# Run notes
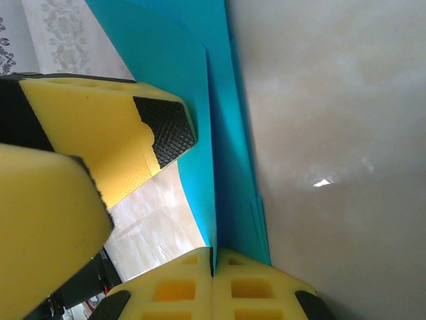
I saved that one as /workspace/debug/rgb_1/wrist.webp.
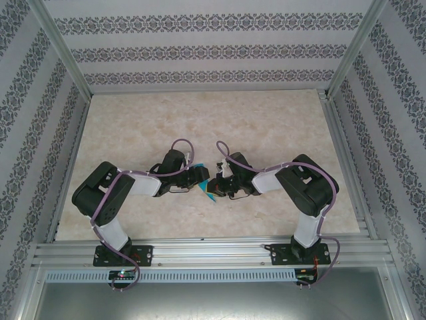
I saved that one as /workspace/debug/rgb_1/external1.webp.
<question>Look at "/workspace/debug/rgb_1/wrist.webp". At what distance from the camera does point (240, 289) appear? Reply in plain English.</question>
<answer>About 2.8 in from the camera.</answer>
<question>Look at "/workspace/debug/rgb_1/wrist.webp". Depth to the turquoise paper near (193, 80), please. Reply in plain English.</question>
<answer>Maybe 3.0 in.</answer>
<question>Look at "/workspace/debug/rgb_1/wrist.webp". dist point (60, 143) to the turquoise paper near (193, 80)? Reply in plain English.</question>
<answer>Just about 1.6 in.</answer>
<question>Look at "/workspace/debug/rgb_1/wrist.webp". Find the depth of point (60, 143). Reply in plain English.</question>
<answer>It's roughly 2.8 in from the lens.</answer>
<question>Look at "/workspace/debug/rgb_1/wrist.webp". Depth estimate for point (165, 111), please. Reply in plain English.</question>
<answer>The depth is 3.0 in.</answer>
